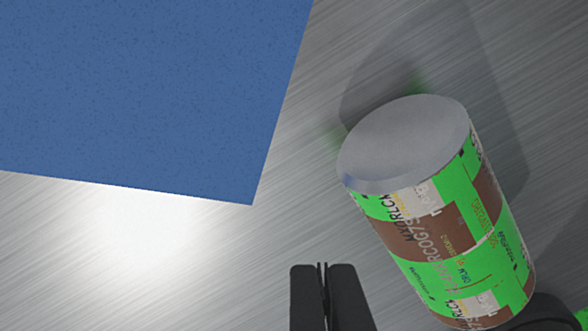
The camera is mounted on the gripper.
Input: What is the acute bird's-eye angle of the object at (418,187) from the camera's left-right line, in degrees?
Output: 59
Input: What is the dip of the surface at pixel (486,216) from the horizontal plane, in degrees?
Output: 29
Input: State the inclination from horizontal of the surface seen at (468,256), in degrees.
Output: 1
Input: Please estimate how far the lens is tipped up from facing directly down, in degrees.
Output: 33
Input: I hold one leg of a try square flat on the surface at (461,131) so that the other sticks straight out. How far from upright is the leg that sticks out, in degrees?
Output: 62
